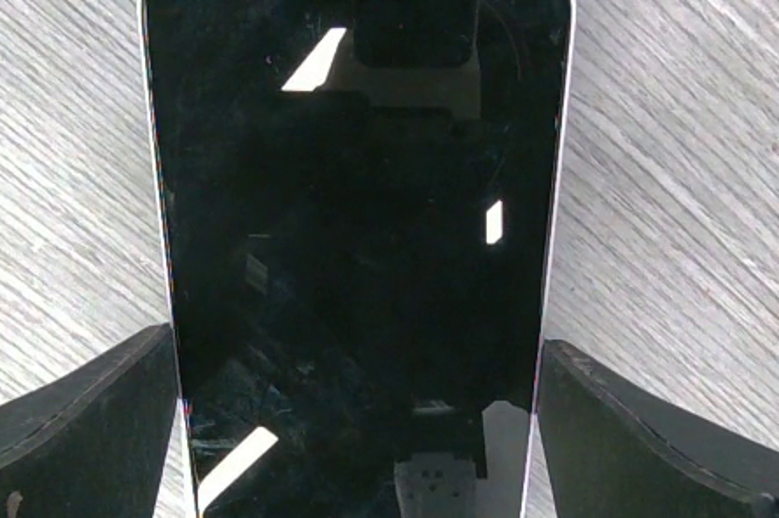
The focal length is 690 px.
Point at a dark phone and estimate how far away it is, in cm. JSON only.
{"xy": [359, 102], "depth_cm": 12.7}
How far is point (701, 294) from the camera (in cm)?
16.7
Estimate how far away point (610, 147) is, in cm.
15.7
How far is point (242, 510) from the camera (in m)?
0.155
